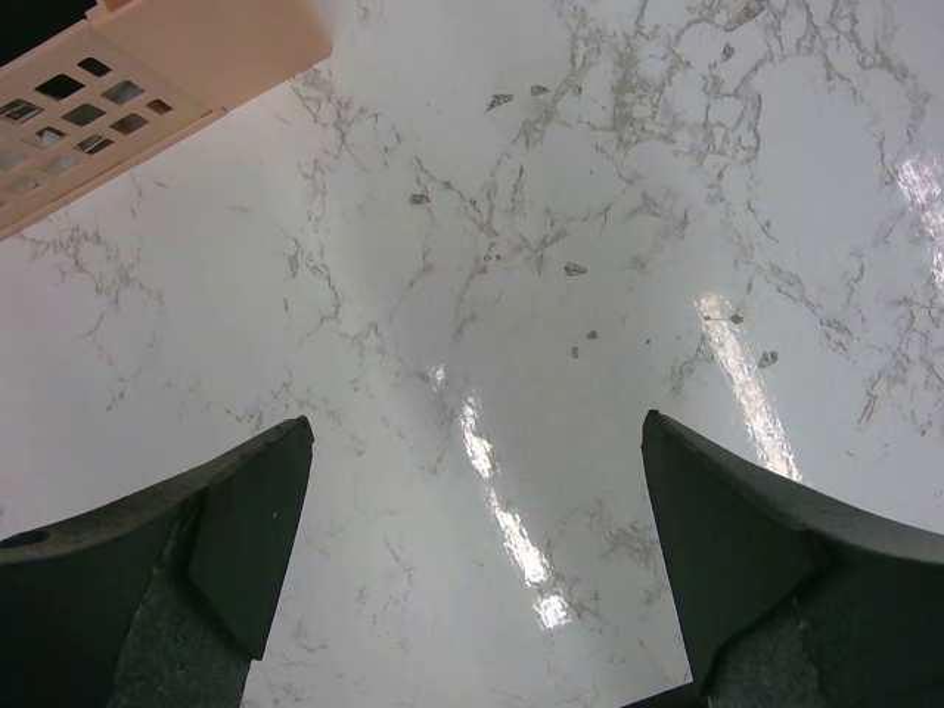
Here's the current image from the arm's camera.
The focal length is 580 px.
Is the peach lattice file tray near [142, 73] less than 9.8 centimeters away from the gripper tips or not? No.
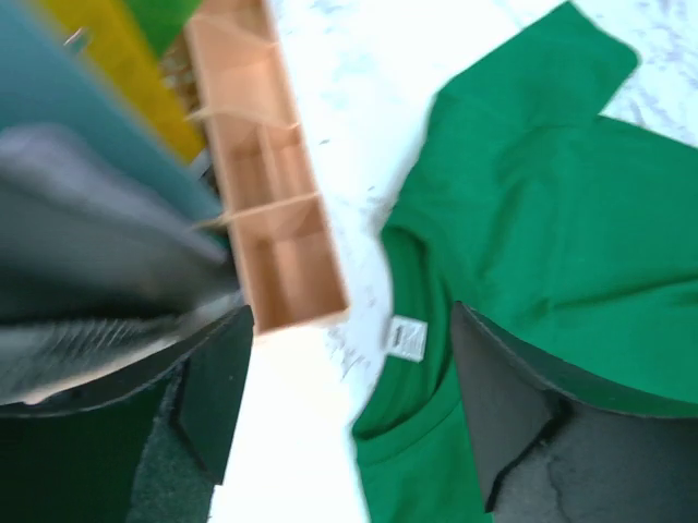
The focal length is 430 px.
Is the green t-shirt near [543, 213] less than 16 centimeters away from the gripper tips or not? No.
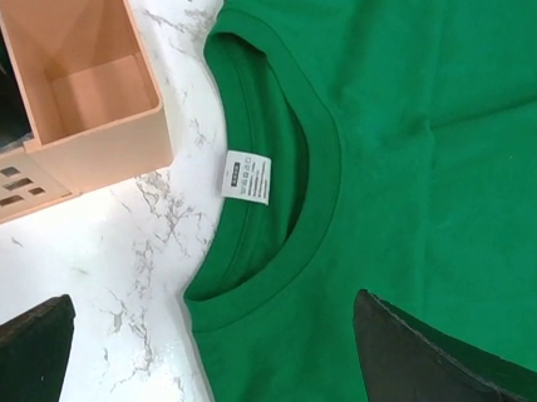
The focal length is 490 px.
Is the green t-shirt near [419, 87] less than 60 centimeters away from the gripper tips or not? Yes.
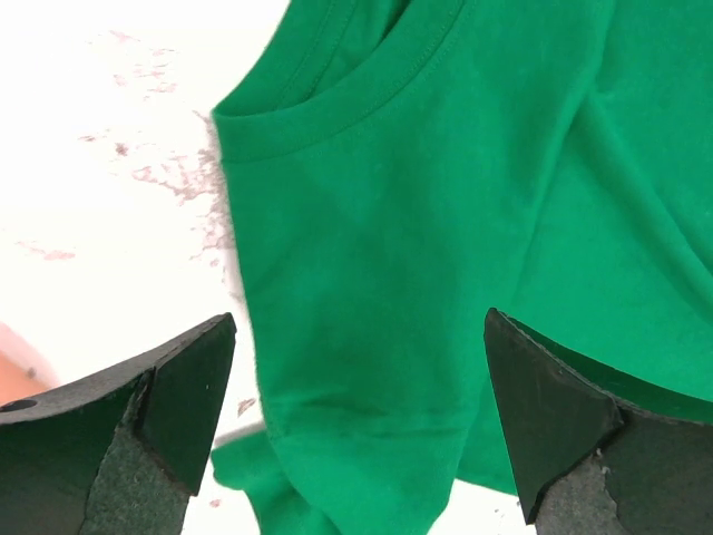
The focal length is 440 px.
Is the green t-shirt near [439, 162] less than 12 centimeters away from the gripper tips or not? Yes.
